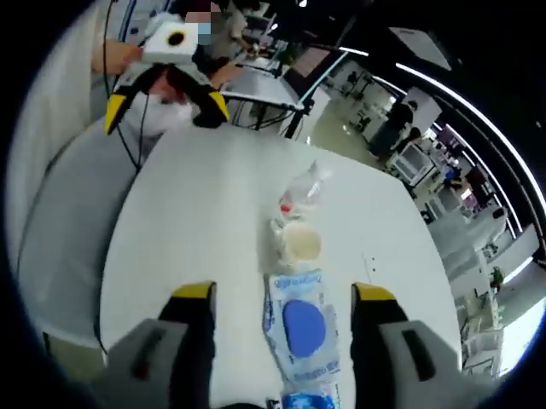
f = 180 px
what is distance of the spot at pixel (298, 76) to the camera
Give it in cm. 53.7 cm
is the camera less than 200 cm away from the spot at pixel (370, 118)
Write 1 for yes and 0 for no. 0
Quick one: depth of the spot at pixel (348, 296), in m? 0.331 m
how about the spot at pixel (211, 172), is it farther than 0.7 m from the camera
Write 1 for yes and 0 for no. 0
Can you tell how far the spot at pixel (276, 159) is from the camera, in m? 0.531 m
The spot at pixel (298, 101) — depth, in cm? 48.6 cm
